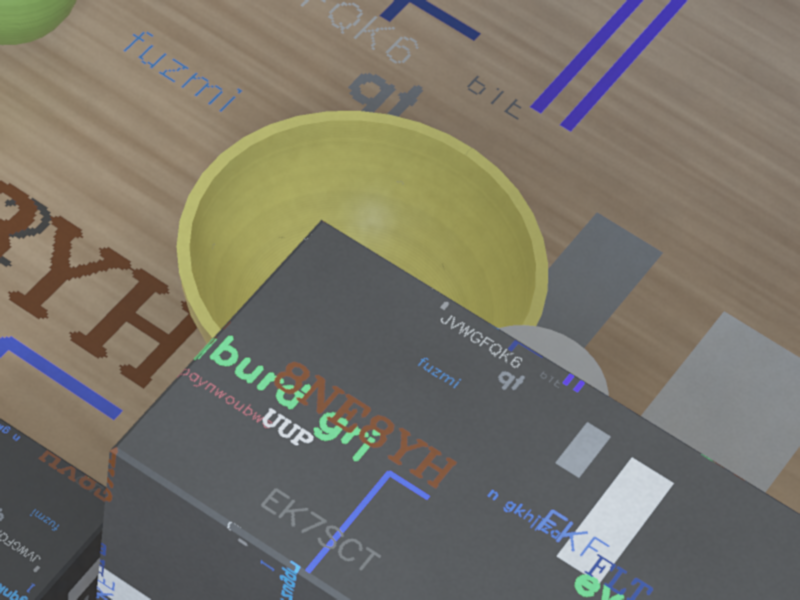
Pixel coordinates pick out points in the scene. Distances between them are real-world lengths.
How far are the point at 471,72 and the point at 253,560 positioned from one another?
337mm

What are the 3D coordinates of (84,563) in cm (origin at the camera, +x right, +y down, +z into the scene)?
(-6.9, 5.8, 62.5)

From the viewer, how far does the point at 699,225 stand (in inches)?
29.36

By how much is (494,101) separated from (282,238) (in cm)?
8.1

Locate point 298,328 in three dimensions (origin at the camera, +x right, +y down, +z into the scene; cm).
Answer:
(-1.7, 0.5, 46.9)

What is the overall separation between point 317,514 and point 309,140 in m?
0.270

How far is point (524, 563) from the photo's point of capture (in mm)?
448

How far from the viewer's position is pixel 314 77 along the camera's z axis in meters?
0.758

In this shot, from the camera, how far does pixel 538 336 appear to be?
0.549 metres

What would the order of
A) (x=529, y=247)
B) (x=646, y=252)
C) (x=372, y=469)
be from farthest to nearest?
1. (x=646, y=252)
2. (x=529, y=247)
3. (x=372, y=469)

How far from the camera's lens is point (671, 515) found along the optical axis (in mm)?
457

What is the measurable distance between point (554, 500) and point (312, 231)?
0.211 ft

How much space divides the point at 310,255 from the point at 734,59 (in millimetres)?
327

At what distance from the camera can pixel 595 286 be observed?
0.729 meters

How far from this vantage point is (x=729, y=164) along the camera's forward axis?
759 millimetres

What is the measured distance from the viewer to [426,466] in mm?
456

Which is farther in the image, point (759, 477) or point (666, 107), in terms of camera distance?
point (666, 107)

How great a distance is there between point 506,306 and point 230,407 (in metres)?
0.247

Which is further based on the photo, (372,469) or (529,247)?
(529,247)

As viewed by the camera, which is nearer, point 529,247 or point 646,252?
point 529,247

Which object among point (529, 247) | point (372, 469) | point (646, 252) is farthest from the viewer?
point (646, 252)

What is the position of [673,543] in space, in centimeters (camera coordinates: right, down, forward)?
(4.3, 3.9, 45.4)

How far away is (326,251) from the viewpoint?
479mm
